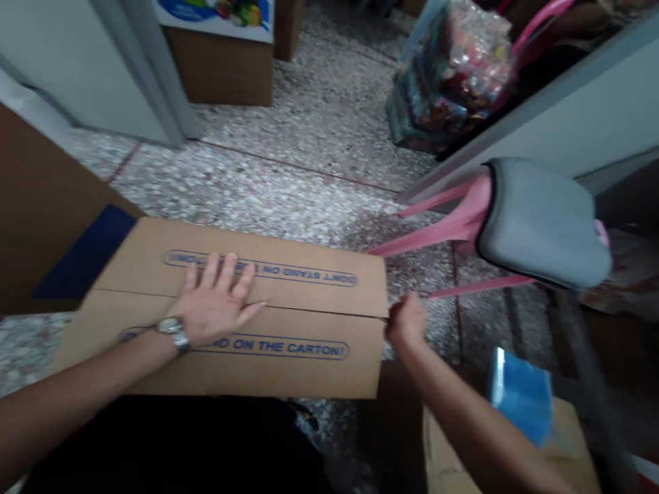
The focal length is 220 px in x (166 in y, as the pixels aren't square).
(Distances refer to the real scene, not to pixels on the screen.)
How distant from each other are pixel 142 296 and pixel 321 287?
0.246m

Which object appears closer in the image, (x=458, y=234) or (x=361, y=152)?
(x=458, y=234)

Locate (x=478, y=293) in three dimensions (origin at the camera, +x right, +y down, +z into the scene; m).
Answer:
(0.585, 0.242, 0.868)

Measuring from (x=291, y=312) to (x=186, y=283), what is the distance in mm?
160

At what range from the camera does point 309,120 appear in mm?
913

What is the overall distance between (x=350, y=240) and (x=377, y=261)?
368mm

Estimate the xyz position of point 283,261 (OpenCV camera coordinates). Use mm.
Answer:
(-78, 32, 366)

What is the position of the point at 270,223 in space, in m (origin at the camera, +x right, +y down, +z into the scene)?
(-0.194, -0.102, 0.706)

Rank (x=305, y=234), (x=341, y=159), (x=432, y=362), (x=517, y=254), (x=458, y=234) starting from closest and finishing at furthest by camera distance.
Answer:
(x=432, y=362)
(x=517, y=254)
(x=458, y=234)
(x=305, y=234)
(x=341, y=159)

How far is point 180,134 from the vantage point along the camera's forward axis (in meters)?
0.654

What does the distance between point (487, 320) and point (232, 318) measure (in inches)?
36.84

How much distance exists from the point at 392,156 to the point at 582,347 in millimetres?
1046

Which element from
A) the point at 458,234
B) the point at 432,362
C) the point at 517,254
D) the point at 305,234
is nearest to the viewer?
the point at 432,362

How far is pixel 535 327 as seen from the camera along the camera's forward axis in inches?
35.30

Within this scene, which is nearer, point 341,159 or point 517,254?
point 517,254

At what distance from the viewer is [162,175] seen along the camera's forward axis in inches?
25.58

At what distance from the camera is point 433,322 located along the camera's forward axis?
2.477 feet

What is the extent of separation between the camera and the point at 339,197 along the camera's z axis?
82.5 cm

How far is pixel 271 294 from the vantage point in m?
0.337

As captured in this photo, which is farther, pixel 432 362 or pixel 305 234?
pixel 305 234

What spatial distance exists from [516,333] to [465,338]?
26.2 cm

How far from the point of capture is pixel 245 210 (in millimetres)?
696

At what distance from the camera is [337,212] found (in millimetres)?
793
